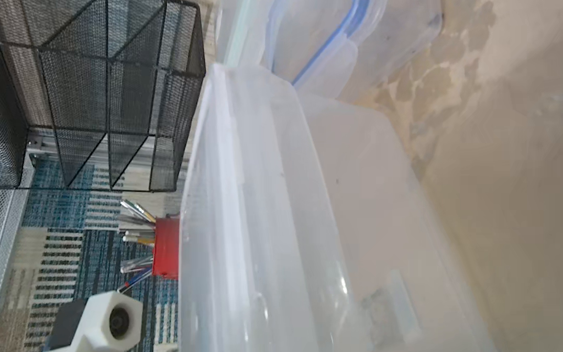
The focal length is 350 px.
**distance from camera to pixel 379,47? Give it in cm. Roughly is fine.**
18 centimetres.

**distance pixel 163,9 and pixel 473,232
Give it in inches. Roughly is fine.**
19 inches.

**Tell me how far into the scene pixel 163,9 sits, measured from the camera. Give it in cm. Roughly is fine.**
51 centimetres.

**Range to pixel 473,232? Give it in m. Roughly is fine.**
0.16 metres.

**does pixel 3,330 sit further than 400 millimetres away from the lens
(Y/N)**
Y.

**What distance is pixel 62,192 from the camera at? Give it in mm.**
764 millimetres.

